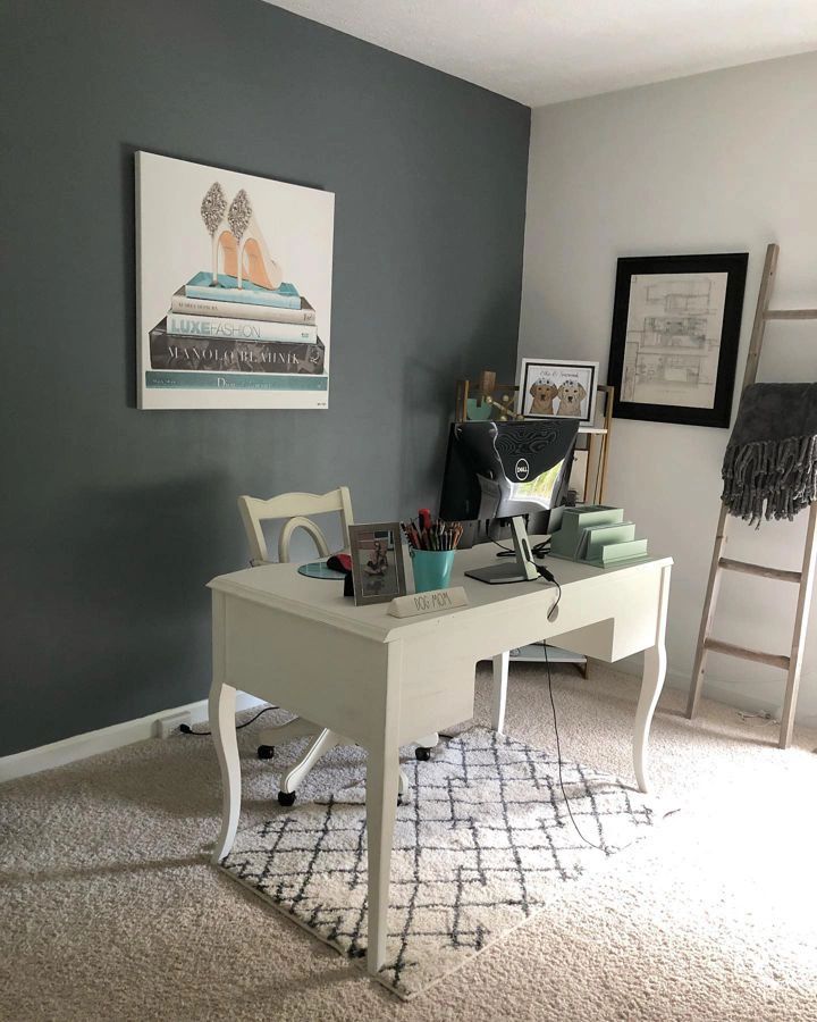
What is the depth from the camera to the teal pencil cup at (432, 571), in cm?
218.9
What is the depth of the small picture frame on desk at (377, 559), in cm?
206.2
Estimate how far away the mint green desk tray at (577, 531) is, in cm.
259.8
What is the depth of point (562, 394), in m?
3.830
